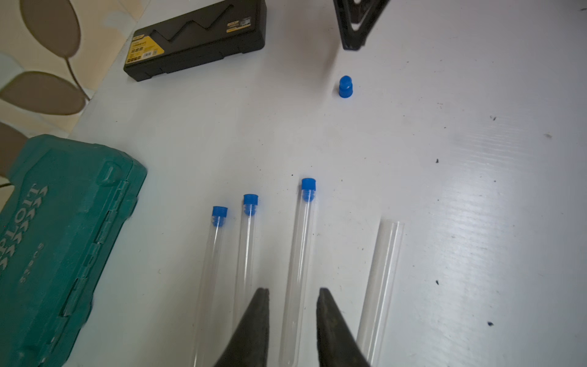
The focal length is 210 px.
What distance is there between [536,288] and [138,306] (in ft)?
1.21

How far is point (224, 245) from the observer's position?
0.23m

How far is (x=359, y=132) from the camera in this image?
0.23m

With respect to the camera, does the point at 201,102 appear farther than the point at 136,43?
No

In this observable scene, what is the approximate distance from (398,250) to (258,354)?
0.15 metres

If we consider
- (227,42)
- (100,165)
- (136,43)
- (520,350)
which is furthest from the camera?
(136,43)

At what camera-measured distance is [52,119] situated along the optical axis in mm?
362

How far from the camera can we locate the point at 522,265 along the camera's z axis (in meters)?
0.16

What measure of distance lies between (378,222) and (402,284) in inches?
2.03

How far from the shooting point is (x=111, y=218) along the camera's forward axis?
0.789 ft

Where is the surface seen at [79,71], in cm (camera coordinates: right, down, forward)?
(-39.7, -19.5, 38.0)

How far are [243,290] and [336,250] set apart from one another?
0.10m

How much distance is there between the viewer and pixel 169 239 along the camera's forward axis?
24.5cm

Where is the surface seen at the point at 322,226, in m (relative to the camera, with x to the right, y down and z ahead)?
(0.029, 0.041, 0.205)

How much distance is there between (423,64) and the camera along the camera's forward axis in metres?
0.23

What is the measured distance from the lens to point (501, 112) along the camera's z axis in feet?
0.64

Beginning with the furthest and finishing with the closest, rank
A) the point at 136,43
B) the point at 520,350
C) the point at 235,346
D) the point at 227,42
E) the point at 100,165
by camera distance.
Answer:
the point at 136,43, the point at 227,42, the point at 100,165, the point at 520,350, the point at 235,346

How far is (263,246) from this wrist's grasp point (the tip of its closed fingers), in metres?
0.12

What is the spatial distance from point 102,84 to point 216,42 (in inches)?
10.21

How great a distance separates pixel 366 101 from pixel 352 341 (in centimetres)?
22.5

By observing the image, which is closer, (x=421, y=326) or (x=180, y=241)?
(x=421, y=326)

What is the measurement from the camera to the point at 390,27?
0.26 metres

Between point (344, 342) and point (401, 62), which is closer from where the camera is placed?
point (344, 342)

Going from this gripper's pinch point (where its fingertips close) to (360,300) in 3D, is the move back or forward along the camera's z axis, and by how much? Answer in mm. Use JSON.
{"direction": "forward", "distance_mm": 84}

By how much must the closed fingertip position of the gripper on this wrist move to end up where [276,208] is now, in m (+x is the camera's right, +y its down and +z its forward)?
(-0.018, -0.024, 0.128)

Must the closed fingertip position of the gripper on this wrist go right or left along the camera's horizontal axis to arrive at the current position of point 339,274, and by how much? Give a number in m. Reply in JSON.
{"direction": "right", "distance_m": 0.042}

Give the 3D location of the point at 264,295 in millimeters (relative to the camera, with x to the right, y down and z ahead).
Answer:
(-13, 46, 90)
